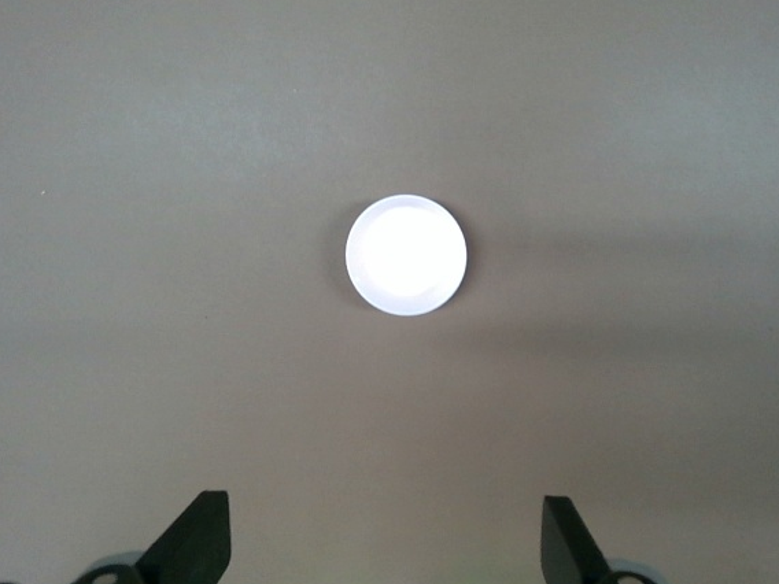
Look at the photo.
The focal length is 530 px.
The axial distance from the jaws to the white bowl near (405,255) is 411 mm.
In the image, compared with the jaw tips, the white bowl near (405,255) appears higher.
